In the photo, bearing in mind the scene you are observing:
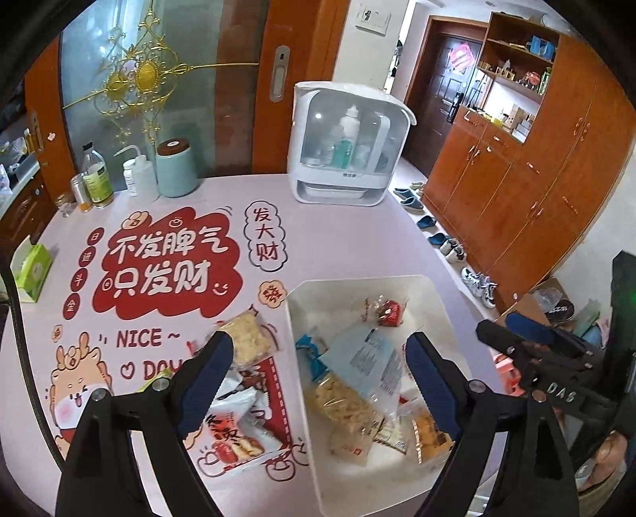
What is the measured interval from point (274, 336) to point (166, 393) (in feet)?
1.014

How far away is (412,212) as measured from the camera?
2.012 meters

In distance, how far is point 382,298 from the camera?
39.5 cm

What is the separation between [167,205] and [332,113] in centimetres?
45.0

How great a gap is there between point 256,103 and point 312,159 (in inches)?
9.34

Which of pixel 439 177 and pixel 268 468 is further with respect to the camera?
pixel 439 177

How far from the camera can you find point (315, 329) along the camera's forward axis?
0.384 m

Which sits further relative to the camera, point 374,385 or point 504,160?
point 504,160

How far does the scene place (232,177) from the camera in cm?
63.1

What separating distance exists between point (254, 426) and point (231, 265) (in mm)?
288

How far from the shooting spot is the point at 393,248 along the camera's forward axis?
549 millimetres

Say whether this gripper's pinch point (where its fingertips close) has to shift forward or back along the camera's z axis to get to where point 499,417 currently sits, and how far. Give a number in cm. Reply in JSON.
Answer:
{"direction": "back", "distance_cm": 7.7}

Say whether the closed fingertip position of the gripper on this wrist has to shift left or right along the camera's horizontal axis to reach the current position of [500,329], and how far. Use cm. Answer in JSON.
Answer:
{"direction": "right", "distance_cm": 13.8}

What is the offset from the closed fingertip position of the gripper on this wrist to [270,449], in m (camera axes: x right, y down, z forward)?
(-0.055, 0.183, 0.104)

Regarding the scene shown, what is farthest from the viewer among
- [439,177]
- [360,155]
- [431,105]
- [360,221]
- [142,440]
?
[431,105]

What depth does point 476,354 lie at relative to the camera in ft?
1.294

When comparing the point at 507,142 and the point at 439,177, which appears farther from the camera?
the point at 439,177

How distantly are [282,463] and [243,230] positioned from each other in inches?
17.39

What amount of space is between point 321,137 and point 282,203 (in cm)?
19.1

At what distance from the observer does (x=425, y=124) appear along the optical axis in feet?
7.940

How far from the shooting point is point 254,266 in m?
0.449

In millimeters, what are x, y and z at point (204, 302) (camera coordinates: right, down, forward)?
(-190, 56, 382)

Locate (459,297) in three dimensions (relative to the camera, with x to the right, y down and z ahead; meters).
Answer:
(0.326, 0.063, 0.485)

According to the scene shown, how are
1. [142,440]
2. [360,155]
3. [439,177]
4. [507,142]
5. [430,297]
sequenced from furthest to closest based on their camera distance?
1. [439,177]
2. [507,142]
3. [360,155]
4. [430,297]
5. [142,440]

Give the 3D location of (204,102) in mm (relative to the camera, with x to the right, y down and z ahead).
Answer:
(-296, -444, 486)

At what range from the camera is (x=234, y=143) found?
608 mm

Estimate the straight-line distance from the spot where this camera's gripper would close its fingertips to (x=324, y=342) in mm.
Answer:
254
